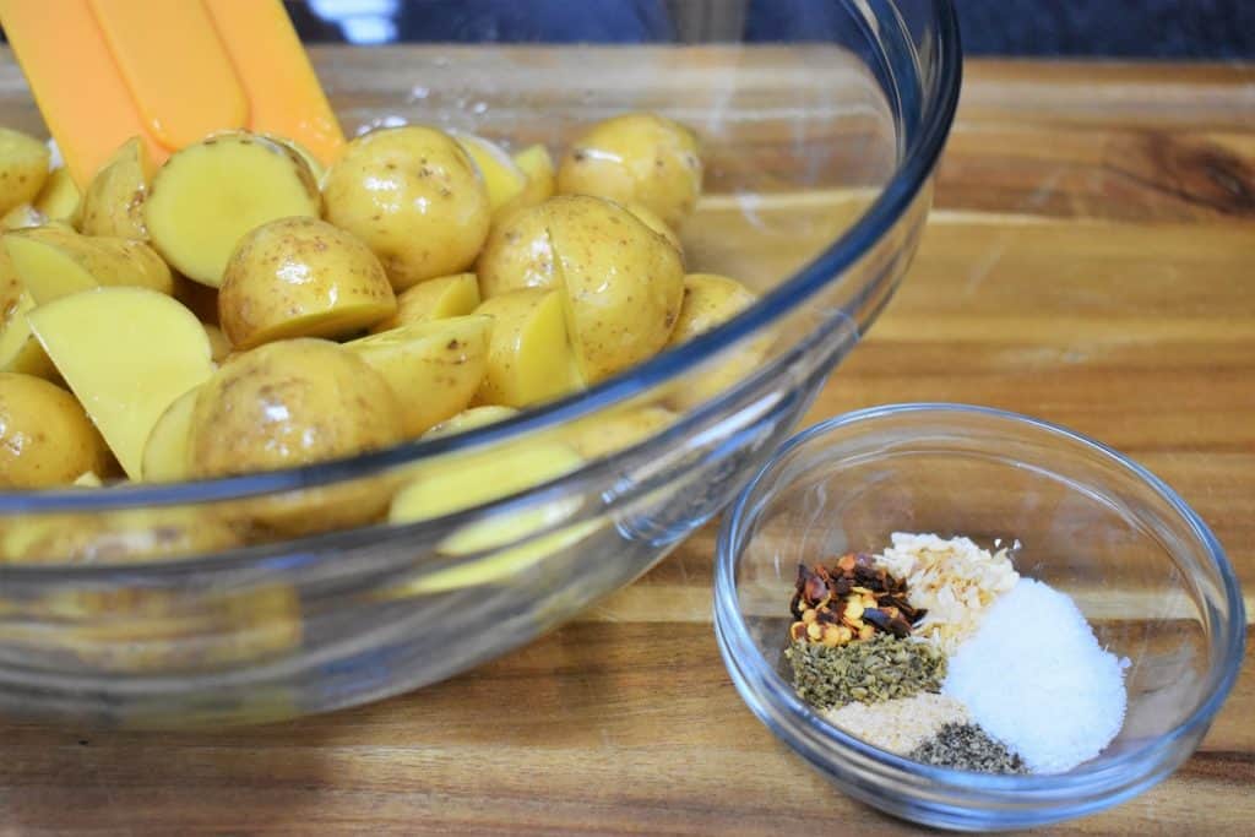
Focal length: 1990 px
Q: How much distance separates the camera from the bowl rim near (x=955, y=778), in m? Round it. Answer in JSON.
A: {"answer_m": 0.34}
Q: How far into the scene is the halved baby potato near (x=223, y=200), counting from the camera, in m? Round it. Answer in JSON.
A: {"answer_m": 0.40}
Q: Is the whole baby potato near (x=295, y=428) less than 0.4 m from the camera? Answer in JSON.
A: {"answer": true}
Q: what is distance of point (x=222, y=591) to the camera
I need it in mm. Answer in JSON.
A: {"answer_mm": 304}
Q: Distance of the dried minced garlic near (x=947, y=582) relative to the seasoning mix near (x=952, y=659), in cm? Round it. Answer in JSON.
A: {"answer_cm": 2}
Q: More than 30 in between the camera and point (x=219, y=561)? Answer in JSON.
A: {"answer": false}
